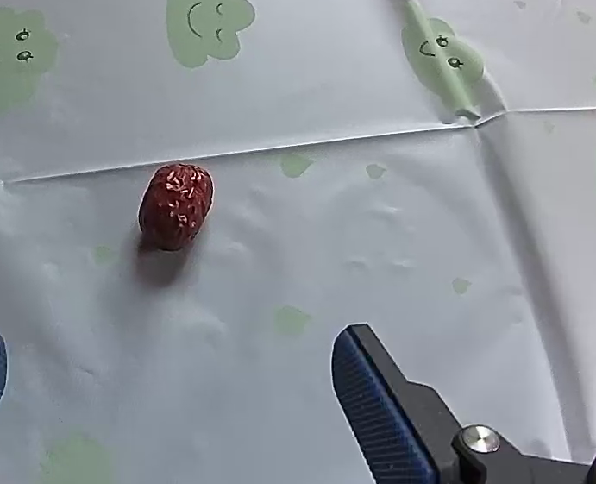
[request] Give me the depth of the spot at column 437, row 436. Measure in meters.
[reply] 0.084 m
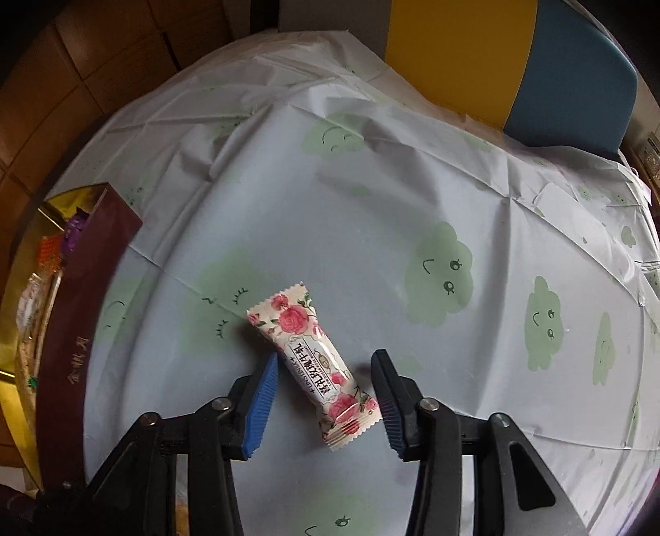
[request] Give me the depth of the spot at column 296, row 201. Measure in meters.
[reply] 0.163 m
